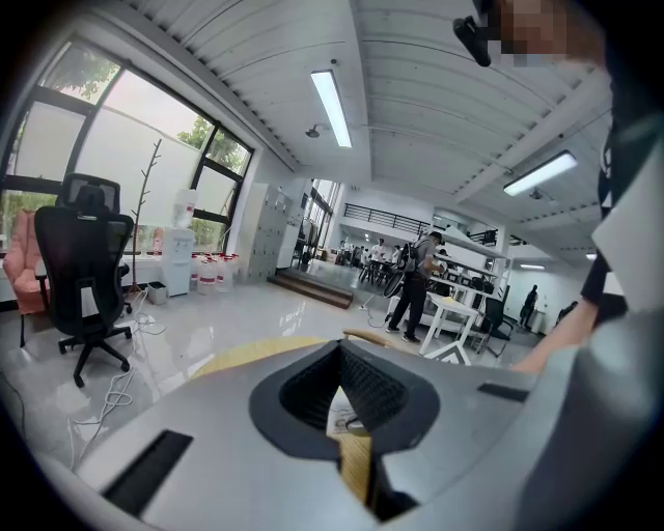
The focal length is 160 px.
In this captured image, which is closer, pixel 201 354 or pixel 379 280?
pixel 201 354

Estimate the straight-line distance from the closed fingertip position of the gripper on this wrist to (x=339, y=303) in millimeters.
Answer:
2839

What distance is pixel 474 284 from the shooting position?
2.473 m

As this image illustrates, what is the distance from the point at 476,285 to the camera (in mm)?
2463

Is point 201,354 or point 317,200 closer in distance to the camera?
point 201,354

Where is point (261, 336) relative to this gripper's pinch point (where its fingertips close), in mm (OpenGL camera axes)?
(-772, -704, -1358)

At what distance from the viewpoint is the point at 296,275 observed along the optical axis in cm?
352.9

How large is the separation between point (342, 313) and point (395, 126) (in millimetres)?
3001

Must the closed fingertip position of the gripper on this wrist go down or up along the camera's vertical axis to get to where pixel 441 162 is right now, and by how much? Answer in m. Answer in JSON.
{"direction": "up", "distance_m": 1.747}

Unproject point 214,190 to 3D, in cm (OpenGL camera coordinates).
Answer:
(-209.7, 129.0, -217.3)

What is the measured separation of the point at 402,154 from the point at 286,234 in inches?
110.86

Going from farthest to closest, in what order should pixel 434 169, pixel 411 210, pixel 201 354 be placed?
pixel 411 210
pixel 434 169
pixel 201 354

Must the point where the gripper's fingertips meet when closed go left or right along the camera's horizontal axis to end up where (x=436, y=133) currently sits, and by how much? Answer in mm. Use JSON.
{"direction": "right", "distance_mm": 1336}

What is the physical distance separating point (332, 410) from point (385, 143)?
119.14 inches

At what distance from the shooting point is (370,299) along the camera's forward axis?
3561mm

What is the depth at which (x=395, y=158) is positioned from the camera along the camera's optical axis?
239.4cm

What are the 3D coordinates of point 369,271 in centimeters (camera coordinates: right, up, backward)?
(98.7, -19.4, -436.6)

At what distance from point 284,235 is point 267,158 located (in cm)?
168.7

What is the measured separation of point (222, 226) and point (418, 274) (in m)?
3.490

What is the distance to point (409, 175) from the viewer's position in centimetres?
280.5

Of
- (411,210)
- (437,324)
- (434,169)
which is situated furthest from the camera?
(411,210)

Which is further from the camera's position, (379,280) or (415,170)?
(379,280)

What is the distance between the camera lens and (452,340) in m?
2.266

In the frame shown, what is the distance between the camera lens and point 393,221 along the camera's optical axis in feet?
13.941

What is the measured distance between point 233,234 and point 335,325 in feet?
8.005

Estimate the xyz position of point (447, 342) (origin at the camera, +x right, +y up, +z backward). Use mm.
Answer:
(1933, -1351, -2183)

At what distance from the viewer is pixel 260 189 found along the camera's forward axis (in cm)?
246.4
